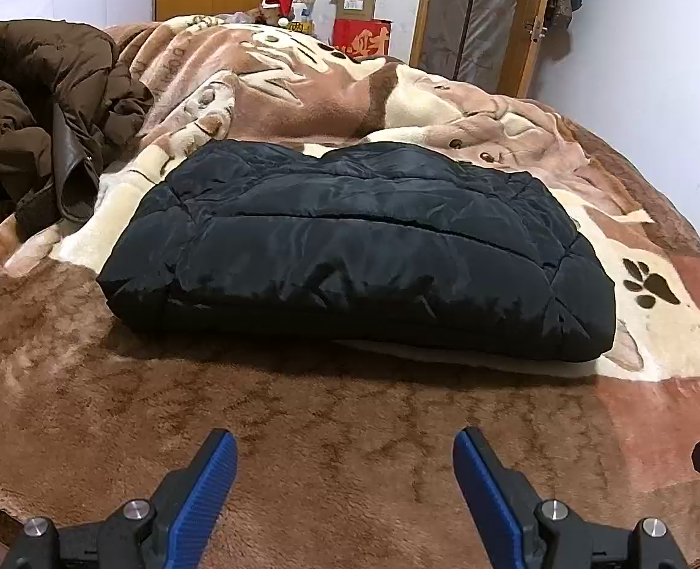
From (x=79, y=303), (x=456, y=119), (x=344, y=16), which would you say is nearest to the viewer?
(x=79, y=303)

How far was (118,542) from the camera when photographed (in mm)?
54

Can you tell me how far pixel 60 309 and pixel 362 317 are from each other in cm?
33.3

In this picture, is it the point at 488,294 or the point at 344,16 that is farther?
the point at 344,16

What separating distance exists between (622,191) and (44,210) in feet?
3.69

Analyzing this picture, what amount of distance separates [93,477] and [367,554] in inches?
7.63

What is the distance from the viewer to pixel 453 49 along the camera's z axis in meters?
2.65

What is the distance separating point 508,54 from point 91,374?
131.23 inches

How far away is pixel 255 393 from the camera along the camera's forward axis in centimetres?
27.5

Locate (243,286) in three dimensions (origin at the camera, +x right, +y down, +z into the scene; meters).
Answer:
(-0.079, 0.000, 0.272)

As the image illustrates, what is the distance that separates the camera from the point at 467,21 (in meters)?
2.47

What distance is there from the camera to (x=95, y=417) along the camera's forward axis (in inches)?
8.86

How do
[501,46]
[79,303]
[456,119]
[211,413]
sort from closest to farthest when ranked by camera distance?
[211,413]
[79,303]
[456,119]
[501,46]

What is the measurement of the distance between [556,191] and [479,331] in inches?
21.07

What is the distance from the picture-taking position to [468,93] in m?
0.77

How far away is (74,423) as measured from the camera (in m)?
0.22

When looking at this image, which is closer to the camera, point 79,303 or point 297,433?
point 297,433

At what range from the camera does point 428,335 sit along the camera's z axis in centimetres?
29.9

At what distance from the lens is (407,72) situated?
2.611 ft

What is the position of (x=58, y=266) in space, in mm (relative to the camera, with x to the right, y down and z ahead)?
(-371, -37, 376)

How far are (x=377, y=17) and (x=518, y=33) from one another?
1.04 meters

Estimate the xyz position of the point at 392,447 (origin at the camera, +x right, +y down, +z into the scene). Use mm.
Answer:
(32, 120, 259)

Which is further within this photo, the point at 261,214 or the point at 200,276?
the point at 261,214
